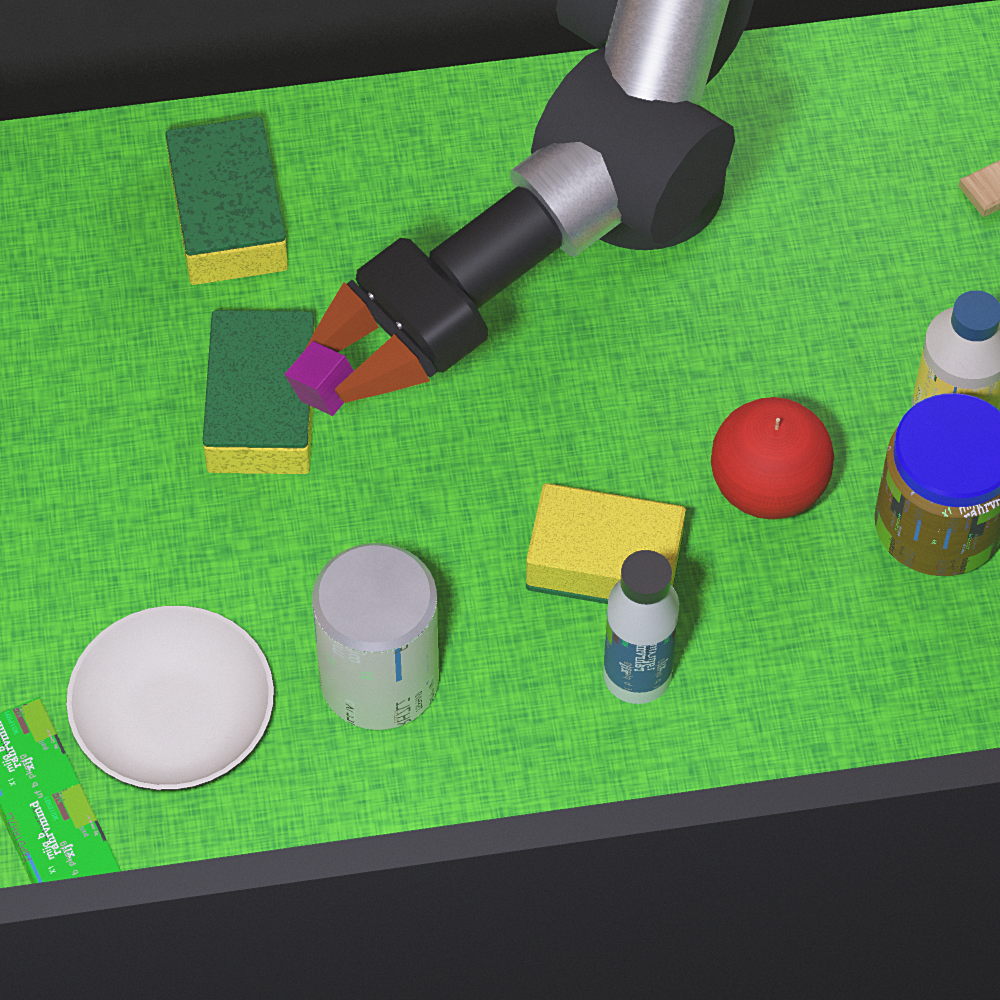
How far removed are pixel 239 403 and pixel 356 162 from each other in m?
0.234

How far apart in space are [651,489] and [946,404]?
0.204 metres

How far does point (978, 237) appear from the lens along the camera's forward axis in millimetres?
2187

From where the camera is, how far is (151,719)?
199.3 cm

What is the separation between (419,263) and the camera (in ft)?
6.402

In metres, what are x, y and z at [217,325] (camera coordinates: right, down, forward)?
(-0.183, -0.113, 2.101)

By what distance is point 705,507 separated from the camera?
207.7 cm

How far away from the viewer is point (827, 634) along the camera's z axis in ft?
6.661

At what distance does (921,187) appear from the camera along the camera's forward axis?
86.93 inches

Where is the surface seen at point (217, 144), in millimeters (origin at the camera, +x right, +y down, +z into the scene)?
(-190, -239, 2173)

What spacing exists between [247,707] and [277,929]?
28.3cm

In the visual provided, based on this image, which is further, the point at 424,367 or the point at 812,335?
the point at 812,335

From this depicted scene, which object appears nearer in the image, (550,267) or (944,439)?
(944,439)

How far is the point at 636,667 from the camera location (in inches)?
77.30

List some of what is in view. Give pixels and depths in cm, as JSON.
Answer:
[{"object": "sponge", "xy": [596, 540], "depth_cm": 202.0}, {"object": "block", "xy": [319, 377], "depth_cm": 193.1}]

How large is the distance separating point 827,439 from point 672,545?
0.121 meters

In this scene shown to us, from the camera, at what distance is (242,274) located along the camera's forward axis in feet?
7.093
